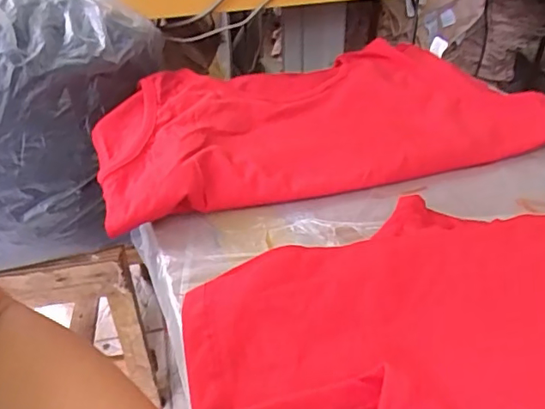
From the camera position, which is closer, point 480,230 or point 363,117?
point 480,230

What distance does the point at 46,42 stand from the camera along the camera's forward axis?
65.0 centimetres

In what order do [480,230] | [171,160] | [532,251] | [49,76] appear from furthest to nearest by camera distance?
[49,76], [171,160], [480,230], [532,251]

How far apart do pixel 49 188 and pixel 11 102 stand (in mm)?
117

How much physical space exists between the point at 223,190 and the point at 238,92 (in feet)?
0.733

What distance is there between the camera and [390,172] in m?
0.542

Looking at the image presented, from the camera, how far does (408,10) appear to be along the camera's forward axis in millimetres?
1135

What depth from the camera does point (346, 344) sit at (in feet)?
1.176

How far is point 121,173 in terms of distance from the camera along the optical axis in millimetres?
503

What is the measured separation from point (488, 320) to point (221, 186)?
0.258 metres

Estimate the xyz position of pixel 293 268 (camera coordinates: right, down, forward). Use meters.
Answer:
(0.016, 0.048, 0.394)

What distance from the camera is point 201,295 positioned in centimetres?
39.0

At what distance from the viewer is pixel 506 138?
571 millimetres

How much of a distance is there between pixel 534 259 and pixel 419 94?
1.061 feet

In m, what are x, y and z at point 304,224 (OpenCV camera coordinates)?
(0.029, 0.018, 0.481)

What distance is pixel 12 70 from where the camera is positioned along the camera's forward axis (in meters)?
0.610

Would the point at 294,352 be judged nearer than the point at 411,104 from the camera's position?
Yes

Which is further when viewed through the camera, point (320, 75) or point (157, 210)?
point (320, 75)

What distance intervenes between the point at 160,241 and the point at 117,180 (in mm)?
75

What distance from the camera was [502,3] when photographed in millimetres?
1199

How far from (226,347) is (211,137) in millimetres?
280

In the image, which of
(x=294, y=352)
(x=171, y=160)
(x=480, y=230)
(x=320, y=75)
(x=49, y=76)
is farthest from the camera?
(x=320, y=75)

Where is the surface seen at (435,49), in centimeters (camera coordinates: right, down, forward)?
(24.2, -23.0, 77.5)
